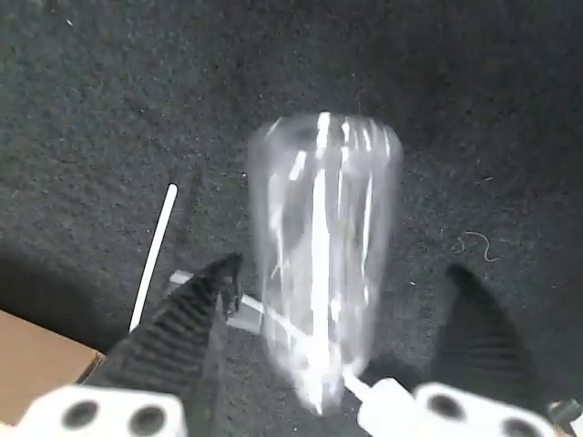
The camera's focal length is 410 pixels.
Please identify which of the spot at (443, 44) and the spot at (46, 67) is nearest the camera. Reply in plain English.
The spot at (443, 44) is nearer.

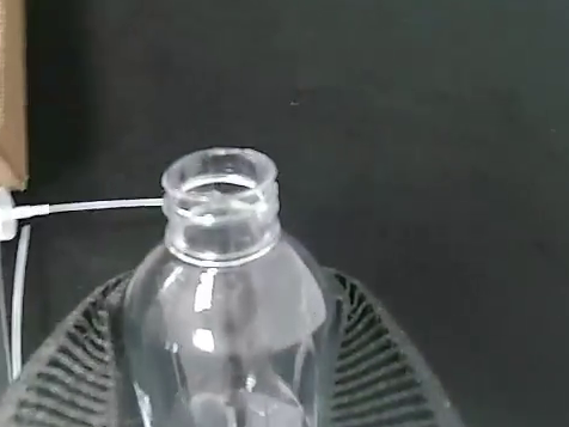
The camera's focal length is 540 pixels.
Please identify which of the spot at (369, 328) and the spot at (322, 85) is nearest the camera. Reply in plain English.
The spot at (369, 328) is nearer.

